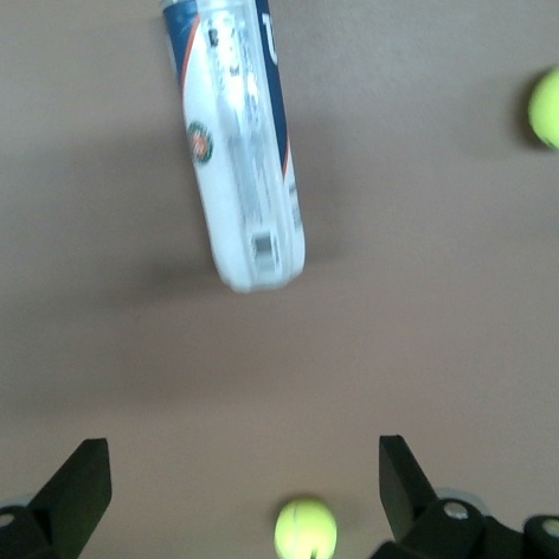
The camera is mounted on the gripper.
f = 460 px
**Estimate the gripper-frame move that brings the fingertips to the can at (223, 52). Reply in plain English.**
The fingertips will meet the can at (223, 52) after a gripper-frame move of 0.021 metres to the left, 0.186 metres up and 0.148 metres forward.

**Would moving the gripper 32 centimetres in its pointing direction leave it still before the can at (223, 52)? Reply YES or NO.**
NO.

